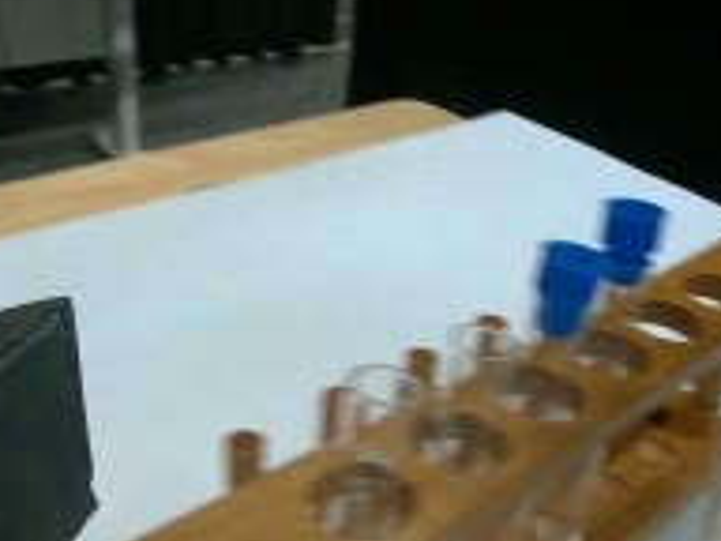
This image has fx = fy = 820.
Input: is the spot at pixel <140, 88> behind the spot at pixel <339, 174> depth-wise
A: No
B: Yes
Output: B: Yes
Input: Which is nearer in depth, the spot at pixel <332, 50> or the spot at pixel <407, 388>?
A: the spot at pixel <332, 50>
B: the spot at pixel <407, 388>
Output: B: the spot at pixel <407, 388>
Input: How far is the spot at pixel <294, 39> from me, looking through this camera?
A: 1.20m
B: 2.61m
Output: B: 2.61m
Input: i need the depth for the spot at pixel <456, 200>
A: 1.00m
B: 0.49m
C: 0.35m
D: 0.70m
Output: B: 0.49m
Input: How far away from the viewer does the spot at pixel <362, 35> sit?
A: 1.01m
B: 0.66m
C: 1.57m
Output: C: 1.57m
